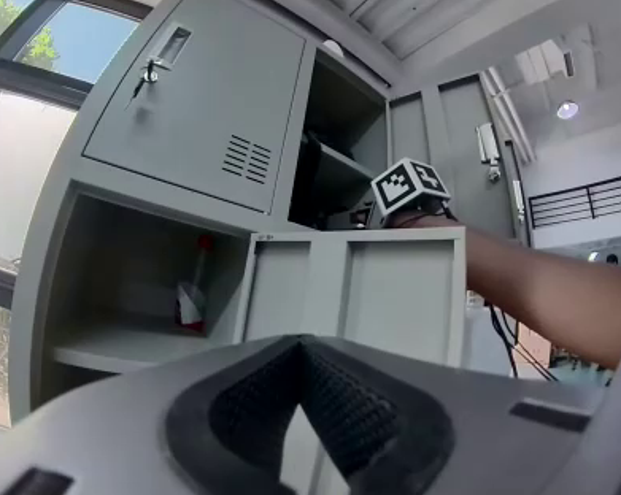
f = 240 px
**the depth at the small red-capped bottle at 191,294?**
Estimated at 50.0 cm.

**Estimate depth: point 353,291.**
24.0 cm or so.

**Depth check: is point 264,229 in front of point 350,257 from the camera's point of view? Reply YES or NO.**
NO

